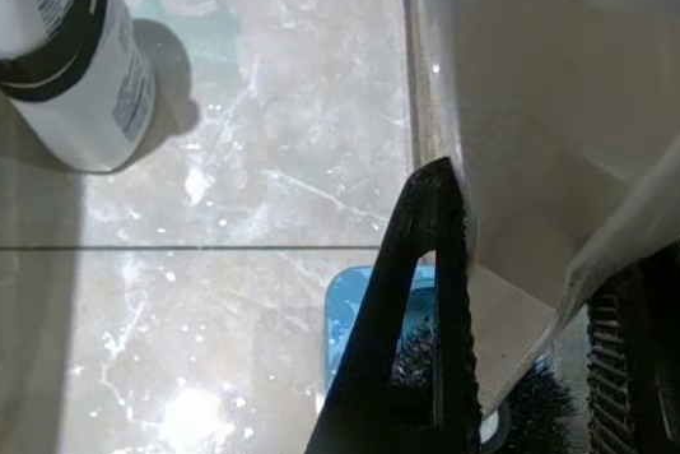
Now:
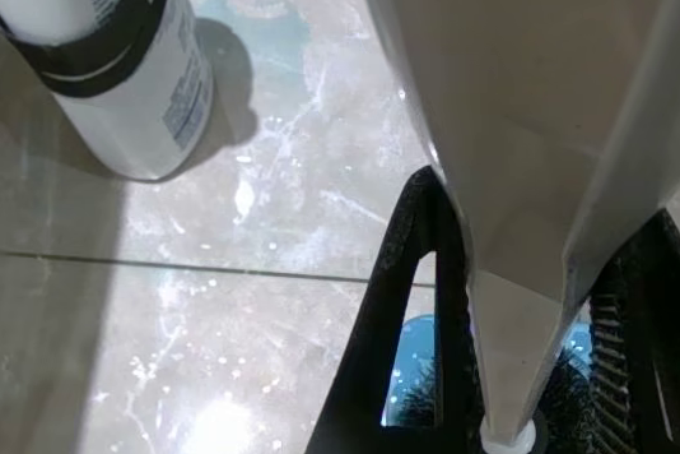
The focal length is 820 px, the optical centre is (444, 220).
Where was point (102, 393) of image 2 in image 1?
[78, 366]
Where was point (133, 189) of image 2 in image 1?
[89, 181]
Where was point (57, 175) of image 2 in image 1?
[18, 173]
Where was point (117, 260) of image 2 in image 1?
[81, 247]
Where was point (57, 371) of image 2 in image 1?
[35, 351]
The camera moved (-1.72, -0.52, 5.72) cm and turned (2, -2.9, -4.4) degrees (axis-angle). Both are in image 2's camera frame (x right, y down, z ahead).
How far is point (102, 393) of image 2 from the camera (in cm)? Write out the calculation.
Same point in image 1: (78, 366)
Lens distortion: small
Corrected for the turn = (78, 366) rotated by (-2, 2.9, 4.4) degrees = (114, 366)
Shift in y = 366 - 393 = -27 px
Pixels from centre = 366 - 220 = 146 px
Depth = (focal length × move down - pixels from centre × move ahead) / shift = (820 × (-0.52) - 146 × 5.72) / (-27) = (-426.4 - 835.12) / (-27) = -1261.52 / (-27) = 46.7 cm
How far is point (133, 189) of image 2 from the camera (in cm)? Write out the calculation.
Same point in image 1: (89, 181)
Lens distortion: small
Corrected for the turn = (89, 181) rotated by (-2, 2.9, 4.4) degrees = (141, 185)
Shift in x = 141 - 133 = 8 px, too small to triangulate
Depth ≈ 49.1 cm
